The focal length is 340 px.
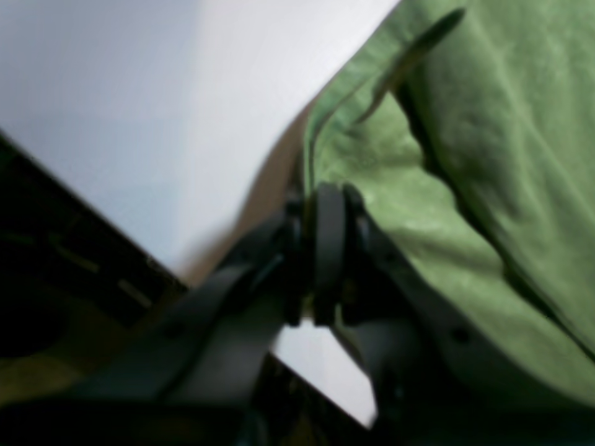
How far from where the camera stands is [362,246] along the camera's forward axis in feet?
0.295

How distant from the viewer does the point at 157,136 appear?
0.403ft

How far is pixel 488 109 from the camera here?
0.453ft

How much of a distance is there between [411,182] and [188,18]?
106 millimetres

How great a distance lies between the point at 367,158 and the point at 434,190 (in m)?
0.036

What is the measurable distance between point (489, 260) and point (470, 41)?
0.096 m

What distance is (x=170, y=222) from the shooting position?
0.409 feet

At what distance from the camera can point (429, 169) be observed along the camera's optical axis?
146 mm

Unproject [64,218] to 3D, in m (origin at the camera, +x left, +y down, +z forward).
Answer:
(0.516, -0.010, 0.775)

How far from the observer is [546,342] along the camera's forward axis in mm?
160

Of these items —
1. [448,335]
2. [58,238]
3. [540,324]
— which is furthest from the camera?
[58,238]

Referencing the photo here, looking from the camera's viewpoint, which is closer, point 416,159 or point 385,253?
point 385,253

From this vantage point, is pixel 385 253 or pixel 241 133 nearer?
pixel 385 253

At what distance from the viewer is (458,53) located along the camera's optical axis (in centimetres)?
13.7

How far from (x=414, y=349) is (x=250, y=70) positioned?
11.1 centimetres

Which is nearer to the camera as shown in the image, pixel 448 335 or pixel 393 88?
pixel 448 335

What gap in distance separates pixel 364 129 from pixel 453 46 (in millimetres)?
54

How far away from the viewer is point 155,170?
0.404ft

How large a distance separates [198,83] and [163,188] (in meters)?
0.040

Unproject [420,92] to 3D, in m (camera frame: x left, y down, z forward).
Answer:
(-0.052, -0.055, 0.138)

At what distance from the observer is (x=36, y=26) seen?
0.115 meters

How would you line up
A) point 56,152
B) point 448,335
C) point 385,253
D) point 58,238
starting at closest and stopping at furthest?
point 448,335 < point 385,253 < point 56,152 < point 58,238

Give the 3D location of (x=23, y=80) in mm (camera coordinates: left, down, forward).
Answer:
(89, -47, 114)
